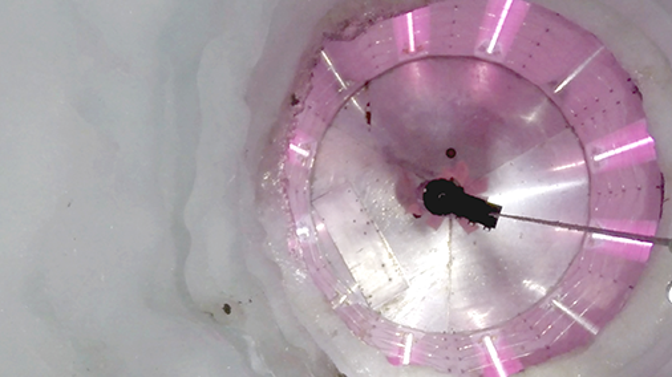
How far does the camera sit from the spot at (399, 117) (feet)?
It's 5.1 feet away.
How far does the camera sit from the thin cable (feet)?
It's 3.4 feet away.
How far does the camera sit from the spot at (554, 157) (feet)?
It's 5.1 feet away.
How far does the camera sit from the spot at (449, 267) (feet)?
It's 5.1 feet away.
